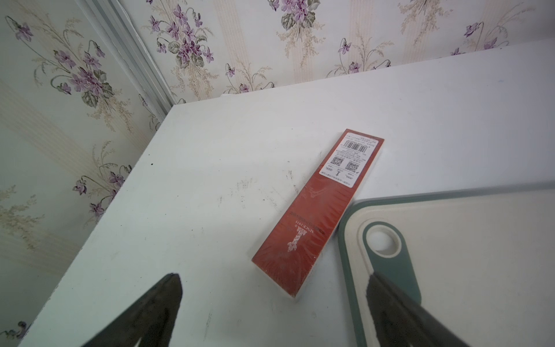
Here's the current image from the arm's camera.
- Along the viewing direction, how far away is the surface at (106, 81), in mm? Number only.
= 365
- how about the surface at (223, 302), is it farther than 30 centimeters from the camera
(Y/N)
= N
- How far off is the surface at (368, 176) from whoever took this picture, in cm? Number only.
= 22.4
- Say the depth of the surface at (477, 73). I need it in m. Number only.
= 0.313
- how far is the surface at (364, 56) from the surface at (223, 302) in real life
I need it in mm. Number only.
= 460
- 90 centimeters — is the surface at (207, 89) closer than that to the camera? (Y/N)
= Y
